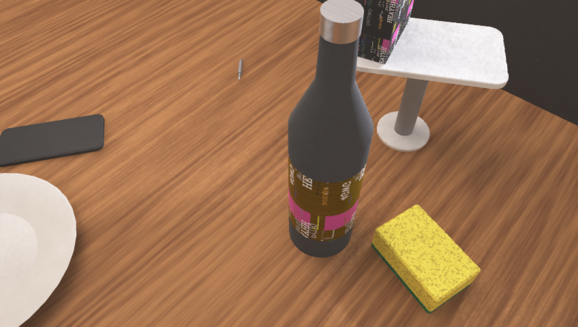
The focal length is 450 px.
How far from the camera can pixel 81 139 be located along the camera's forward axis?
2.056 feet

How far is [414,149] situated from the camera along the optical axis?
2.026ft

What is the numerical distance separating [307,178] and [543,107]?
68.4cm

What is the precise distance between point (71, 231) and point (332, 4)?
400mm

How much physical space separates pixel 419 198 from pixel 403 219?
0.244 ft

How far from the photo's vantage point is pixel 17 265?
516mm

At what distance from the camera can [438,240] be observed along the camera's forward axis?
49.5 cm

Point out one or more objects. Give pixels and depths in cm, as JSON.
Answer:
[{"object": "phone", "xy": [51, 139], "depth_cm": 62.7}, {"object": "sponge", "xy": [424, 258], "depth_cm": 48.2}, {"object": "bottle", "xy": [329, 139], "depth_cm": 37.0}]

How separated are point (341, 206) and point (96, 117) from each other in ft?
1.334

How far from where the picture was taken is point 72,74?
723 millimetres

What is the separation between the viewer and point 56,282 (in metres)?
0.485

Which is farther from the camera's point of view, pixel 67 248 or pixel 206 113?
pixel 206 113

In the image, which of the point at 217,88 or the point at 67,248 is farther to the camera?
the point at 217,88

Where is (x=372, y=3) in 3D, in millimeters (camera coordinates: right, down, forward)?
(84, -161, 455)

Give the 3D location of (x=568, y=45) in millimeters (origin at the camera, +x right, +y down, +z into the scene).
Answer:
(483, -203, 781)

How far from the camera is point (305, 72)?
2.374 ft

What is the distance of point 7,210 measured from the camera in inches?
22.04

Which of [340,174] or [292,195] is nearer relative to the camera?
[340,174]
